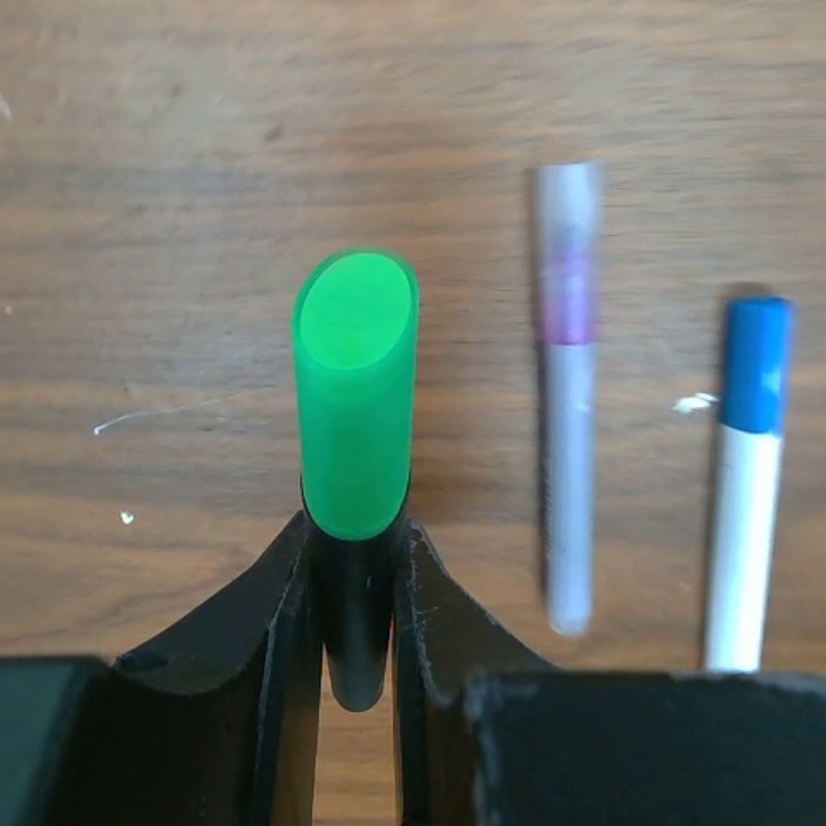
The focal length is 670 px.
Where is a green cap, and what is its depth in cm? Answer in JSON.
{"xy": [357, 306], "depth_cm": 8.3}
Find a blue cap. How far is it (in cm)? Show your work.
Location: (759, 319)
Opposite edges: (752, 433), (760, 297)
Span in the image = √((760 − 752)² + (433 − 297)²) = 136 px
Real span ≈ 3.2 cm
Distance from the camera = focal length × real span ÷ span in the image = 670 × 3.2 ÷ 136 = 15.8 cm
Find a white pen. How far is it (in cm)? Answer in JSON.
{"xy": [568, 188], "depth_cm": 14.0}
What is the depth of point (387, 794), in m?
0.216
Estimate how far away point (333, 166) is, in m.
0.148
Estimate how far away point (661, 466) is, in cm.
17.1
